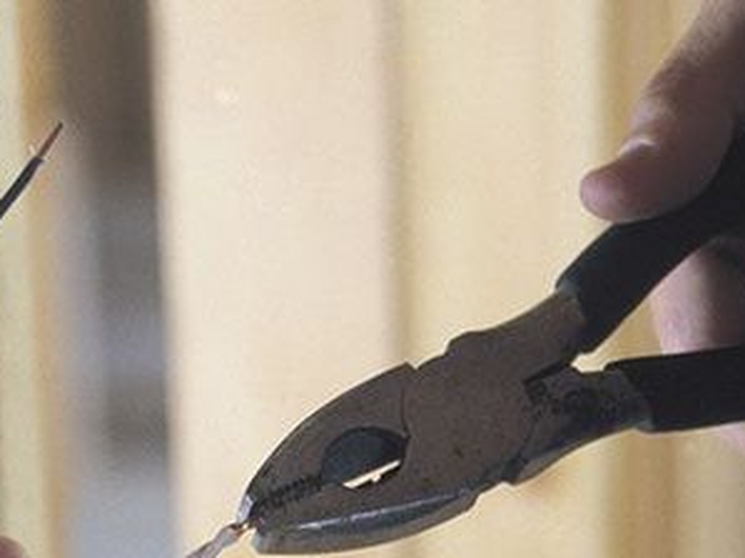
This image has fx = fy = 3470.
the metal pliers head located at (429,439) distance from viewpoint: 79.0 cm
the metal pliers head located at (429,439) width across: 3.6 cm
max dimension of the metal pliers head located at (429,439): 8.2 cm
